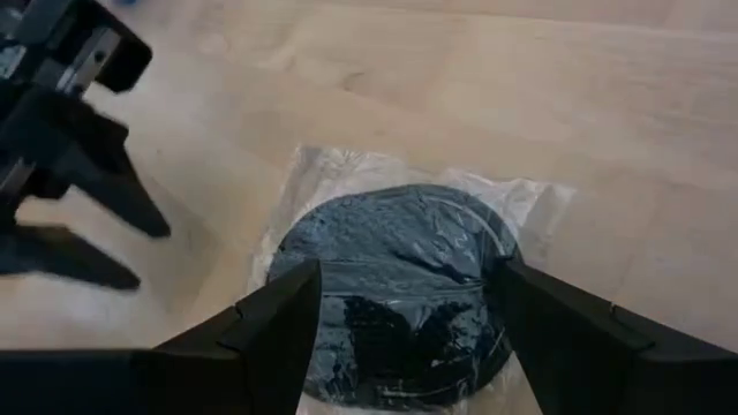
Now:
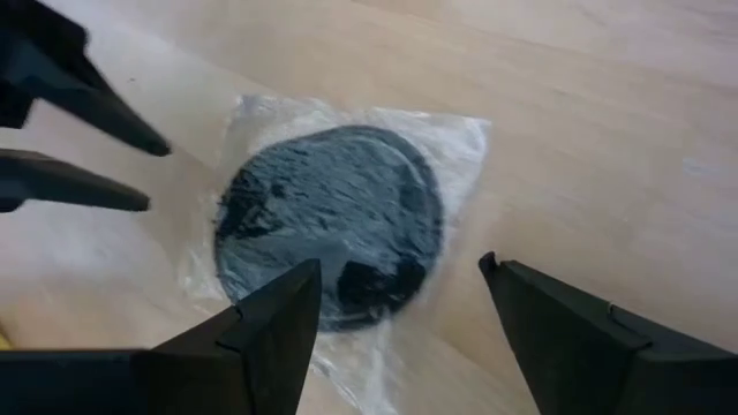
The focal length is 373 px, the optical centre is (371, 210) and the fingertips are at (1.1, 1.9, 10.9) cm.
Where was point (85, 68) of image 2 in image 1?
[120, 159]
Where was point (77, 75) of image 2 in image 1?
[110, 167]
